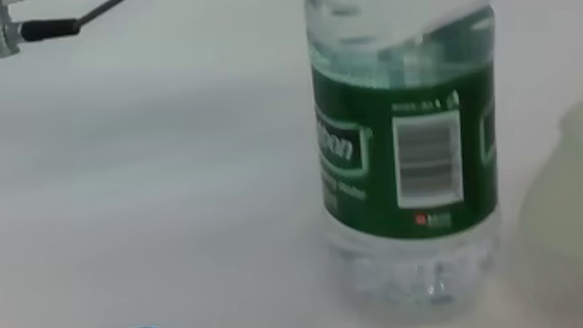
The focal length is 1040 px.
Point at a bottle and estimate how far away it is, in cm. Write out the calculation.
Location: (406, 119)
Edges: (307, 40), (492, 31)
Size in pixels = √((492 − 307)² + (40 − 31)²) = 185 px
Actual size ≈ 5.7 cm
Distance from the camera = focal length × actual size ÷ size in pixels = 1040 × 5.7 ÷ 185 = 32.0 cm
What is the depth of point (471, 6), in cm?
31.8
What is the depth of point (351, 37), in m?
0.32
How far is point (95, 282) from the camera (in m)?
0.44
